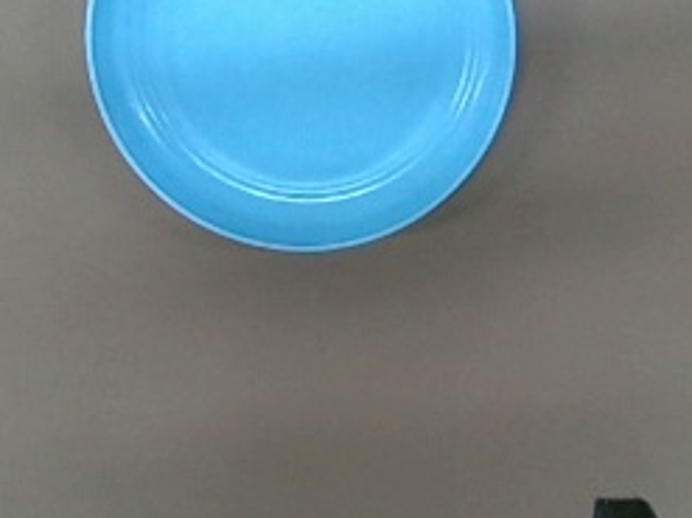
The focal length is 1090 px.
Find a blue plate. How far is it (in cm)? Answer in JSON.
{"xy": [301, 29], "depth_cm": 51.2}
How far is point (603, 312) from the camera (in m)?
0.55
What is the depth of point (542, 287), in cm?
54.4
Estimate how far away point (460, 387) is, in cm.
55.9
